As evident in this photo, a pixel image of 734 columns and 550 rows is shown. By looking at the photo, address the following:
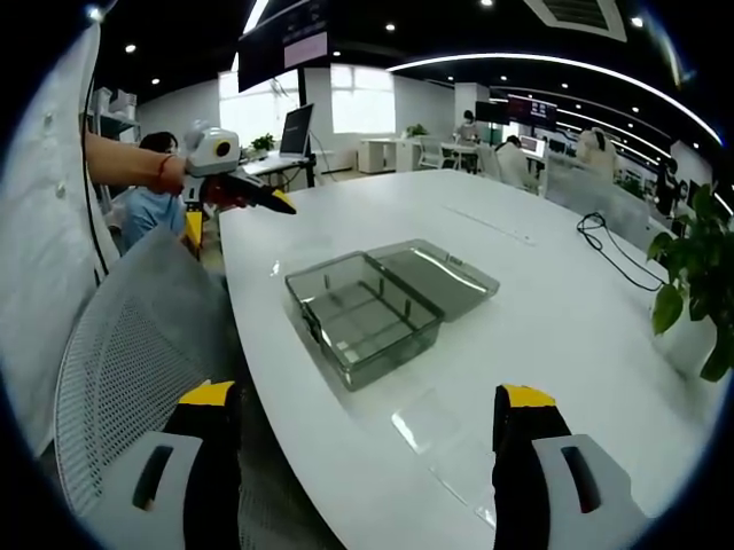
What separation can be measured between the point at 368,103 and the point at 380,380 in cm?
583.9

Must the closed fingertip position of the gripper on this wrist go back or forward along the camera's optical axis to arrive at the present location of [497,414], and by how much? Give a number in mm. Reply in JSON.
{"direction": "back", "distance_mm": 43}

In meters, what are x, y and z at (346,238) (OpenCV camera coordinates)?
(-0.042, -0.082, 0.477)

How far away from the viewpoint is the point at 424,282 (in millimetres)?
306

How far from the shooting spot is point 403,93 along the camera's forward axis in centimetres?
455.2

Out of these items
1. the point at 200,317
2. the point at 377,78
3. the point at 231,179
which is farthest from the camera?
the point at 377,78

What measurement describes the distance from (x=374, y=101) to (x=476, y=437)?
5983 millimetres

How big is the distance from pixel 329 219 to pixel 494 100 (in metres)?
6.329

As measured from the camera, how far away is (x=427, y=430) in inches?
6.88

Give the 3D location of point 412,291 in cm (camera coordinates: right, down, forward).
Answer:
(4.9, 1.3, 26.8)

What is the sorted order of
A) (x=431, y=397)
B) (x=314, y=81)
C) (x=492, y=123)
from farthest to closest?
(x=314, y=81) → (x=492, y=123) → (x=431, y=397)

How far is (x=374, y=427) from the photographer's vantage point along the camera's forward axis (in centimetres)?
18.0

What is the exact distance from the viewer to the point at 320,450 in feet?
0.529

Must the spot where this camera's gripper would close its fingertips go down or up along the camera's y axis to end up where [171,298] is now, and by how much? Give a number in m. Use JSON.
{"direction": "up", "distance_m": 0.040}

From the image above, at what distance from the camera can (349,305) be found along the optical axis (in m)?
0.312

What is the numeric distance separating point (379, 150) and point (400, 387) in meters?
5.110

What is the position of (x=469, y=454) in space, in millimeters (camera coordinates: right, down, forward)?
(84, 145, 150)

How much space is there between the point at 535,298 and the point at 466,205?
1.424 feet

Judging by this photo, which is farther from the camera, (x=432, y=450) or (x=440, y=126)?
(x=440, y=126)

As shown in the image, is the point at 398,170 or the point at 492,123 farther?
the point at 398,170

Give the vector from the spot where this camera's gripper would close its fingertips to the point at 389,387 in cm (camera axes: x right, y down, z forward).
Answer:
(1.6, 4.0, 8.8)

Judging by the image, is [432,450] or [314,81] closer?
[432,450]

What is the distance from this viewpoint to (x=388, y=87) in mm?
4355

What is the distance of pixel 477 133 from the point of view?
10.765 ft

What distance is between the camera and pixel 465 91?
13.435ft

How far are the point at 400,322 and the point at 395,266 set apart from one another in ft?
0.287

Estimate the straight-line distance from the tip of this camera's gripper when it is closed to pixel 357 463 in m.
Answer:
0.090
